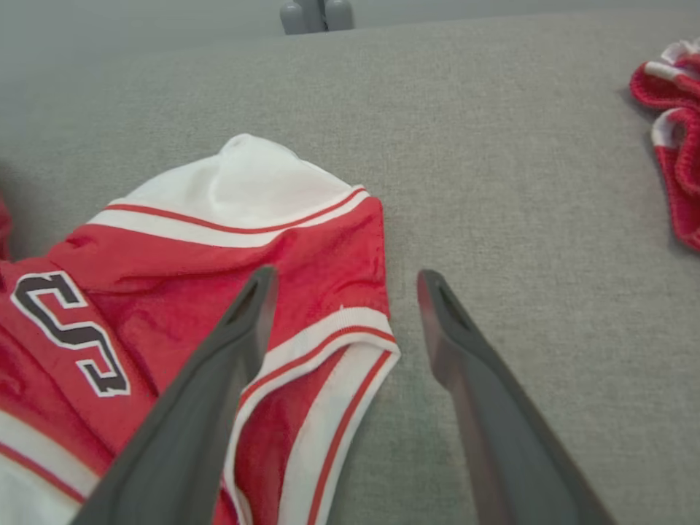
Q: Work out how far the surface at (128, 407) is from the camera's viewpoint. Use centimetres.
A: about 14.5cm
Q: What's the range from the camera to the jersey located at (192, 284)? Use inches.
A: about 6.3in
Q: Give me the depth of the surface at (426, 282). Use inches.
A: about 3.9in
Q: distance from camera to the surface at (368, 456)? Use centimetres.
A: about 15.0cm
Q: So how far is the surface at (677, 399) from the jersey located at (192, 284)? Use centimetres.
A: about 21.6cm
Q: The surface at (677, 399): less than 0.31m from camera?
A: yes
